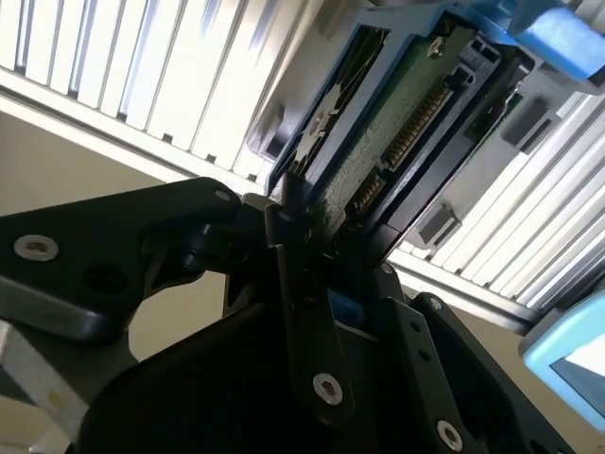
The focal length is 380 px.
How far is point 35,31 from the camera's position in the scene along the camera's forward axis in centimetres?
28.3

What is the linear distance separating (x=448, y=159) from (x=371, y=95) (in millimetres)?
37

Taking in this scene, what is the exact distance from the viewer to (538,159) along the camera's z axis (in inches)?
12.90

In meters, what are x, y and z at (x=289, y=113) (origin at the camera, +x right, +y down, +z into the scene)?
(-0.009, -0.089, 0.300)

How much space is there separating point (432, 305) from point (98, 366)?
3.57 inches

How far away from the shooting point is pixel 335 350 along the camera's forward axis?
0.075 metres

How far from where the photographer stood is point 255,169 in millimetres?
338

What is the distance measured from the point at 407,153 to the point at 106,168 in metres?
0.320

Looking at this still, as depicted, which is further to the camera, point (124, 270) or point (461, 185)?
point (461, 185)

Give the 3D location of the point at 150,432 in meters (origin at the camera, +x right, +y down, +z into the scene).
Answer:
(-0.022, 0.031, 0.055)

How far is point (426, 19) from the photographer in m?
0.108

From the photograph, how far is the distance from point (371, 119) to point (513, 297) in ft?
1.241

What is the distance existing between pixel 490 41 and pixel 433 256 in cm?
31.4

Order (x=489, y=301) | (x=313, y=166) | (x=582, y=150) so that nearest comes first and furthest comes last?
(x=313, y=166) → (x=582, y=150) → (x=489, y=301)

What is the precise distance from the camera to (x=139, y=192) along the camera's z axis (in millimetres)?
95

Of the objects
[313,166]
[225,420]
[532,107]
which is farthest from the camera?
[532,107]

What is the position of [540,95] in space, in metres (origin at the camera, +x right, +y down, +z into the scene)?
(0.188, -0.102, 0.291)

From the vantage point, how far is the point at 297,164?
170 mm

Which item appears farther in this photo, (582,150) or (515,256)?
(515,256)

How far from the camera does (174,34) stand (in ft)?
0.925

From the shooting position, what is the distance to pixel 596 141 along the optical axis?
0.319 metres

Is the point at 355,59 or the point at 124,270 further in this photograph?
the point at 355,59

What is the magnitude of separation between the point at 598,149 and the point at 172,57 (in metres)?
0.367
